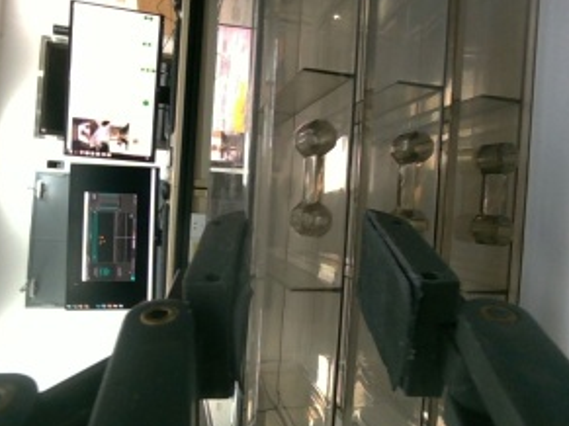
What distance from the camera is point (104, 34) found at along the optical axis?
1444 mm

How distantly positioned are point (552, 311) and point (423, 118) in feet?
0.262

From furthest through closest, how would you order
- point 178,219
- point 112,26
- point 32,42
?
point 32,42
point 112,26
point 178,219

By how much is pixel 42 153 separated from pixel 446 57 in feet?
10.649

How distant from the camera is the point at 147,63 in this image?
147.9 centimetres

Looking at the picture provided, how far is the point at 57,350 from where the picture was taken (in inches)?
126.02

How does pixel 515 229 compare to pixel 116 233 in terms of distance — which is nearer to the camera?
pixel 515 229

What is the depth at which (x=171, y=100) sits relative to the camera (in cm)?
149.6

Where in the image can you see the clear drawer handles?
(313,176)

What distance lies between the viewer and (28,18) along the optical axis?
306.9cm

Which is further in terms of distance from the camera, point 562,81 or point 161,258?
point 161,258

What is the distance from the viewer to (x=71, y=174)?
60.48 inches

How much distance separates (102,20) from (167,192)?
63.0 centimetres

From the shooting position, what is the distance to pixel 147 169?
1.569 metres

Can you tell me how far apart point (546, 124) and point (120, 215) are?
159.7 cm

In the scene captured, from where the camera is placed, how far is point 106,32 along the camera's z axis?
1.444 metres

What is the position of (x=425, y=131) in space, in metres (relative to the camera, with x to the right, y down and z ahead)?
(0.047, -0.027, 0.144)

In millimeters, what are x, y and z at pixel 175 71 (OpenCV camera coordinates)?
(-355, -458, 1359)
